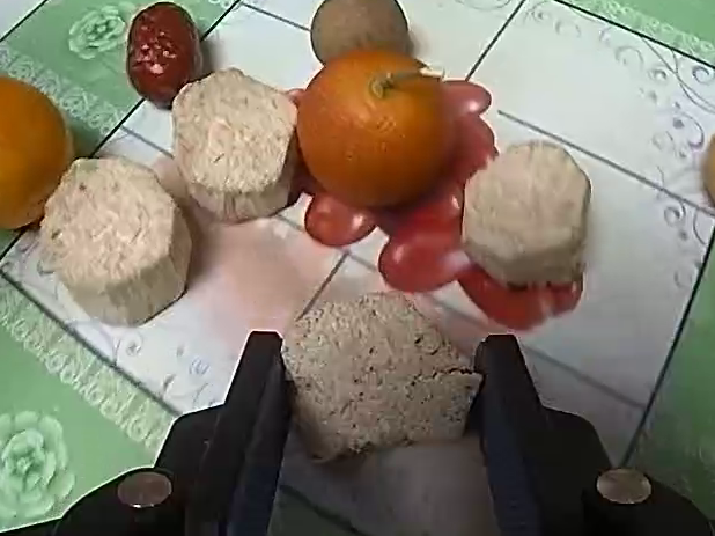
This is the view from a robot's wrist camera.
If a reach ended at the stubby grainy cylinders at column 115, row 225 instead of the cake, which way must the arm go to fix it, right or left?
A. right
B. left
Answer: A. right
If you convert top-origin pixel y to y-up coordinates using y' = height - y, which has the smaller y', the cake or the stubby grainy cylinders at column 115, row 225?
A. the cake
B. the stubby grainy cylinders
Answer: A. the cake
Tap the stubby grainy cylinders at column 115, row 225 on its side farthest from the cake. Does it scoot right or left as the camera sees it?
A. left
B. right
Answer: B. right
